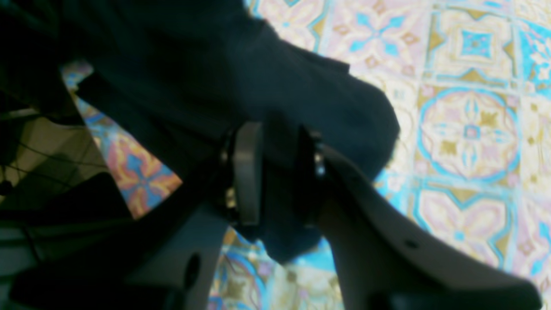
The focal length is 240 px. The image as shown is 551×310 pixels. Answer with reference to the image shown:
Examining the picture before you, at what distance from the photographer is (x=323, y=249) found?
0.19 m

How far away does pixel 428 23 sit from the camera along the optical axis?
8.71 inches

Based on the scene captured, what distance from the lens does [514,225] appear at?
186 millimetres

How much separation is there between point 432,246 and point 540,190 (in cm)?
22.5

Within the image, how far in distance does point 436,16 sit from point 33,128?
142.2cm

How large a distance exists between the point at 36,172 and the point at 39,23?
3.528 ft

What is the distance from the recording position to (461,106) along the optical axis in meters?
0.21

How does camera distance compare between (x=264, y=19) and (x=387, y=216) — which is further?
(x=264, y=19)

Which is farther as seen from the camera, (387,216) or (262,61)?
(262,61)

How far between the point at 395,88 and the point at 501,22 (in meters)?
0.12

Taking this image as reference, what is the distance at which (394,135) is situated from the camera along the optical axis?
0.659 feet

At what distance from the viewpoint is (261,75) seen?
199 millimetres

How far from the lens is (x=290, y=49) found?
0.713 ft

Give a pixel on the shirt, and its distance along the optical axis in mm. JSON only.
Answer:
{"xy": [241, 86], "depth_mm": 196}

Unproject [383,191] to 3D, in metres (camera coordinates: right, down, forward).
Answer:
(0.091, 0.030, 0.198)

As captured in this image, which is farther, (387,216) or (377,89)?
(377,89)

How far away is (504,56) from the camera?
0.21 metres

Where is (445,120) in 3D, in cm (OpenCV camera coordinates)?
(14.8, -3.0, 20.5)
